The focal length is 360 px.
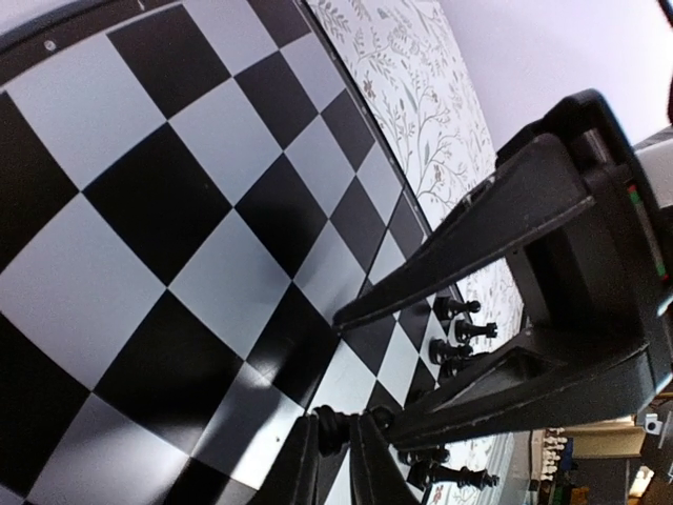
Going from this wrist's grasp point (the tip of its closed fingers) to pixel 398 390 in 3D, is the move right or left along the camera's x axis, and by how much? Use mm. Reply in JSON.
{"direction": "right", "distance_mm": 31}

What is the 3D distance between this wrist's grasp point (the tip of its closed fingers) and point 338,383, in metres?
0.035

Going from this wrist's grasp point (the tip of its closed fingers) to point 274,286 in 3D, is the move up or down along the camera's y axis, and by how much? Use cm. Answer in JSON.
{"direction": "up", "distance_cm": 3.9}

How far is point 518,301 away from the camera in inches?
21.14

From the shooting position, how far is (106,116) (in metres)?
0.072

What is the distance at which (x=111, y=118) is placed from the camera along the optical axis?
73 mm

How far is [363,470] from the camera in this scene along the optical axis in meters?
0.064

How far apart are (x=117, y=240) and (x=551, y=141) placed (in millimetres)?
110

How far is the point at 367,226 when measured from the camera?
15.8cm

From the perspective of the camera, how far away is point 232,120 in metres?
0.105

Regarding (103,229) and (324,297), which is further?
(324,297)

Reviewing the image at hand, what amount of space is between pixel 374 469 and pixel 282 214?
0.082 meters

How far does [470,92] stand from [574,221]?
1.475 feet

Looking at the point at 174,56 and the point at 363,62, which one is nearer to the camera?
the point at 174,56

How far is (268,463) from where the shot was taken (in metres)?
0.097

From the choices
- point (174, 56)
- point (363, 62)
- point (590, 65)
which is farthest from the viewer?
point (590, 65)

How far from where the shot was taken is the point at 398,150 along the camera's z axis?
0.233m

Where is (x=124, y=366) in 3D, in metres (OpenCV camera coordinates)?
(-0.048, 0.027, 0.070)

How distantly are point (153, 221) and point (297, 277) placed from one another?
0.053m

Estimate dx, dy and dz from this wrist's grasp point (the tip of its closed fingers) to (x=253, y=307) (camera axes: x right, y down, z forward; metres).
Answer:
(-0.024, -0.034, 0.009)

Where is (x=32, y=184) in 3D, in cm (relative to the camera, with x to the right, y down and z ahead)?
(-6.5, -1.3, 5.7)

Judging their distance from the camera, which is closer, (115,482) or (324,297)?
(115,482)

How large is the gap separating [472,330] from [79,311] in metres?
0.228

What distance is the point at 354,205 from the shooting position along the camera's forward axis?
153 mm

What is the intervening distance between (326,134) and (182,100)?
0.066m

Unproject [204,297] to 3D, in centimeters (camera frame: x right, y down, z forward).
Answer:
(-3.4, 1.3, 9.1)

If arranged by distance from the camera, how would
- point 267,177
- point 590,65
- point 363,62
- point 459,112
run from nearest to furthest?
1. point 267,177
2. point 363,62
3. point 459,112
4. point 590,65
